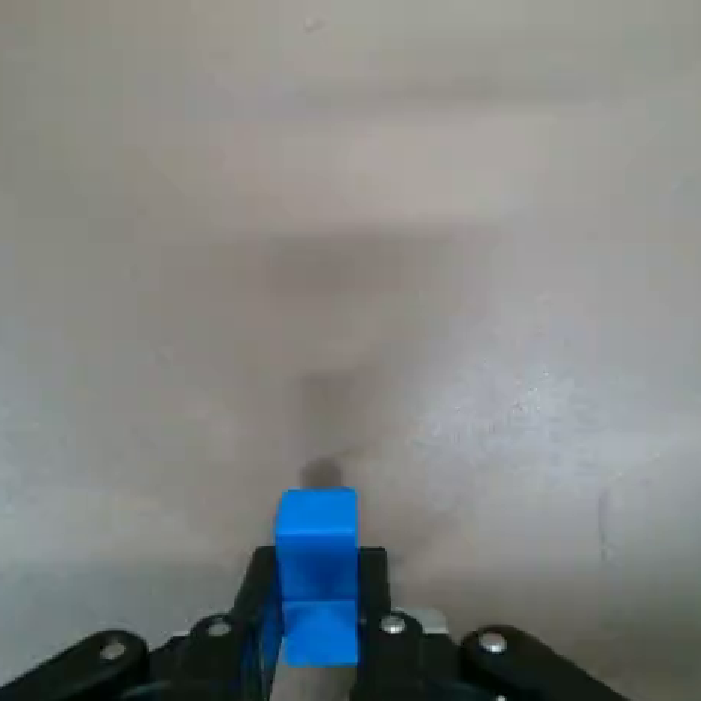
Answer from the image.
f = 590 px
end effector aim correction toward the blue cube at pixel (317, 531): 0.00 meters left / 0.02 meters up
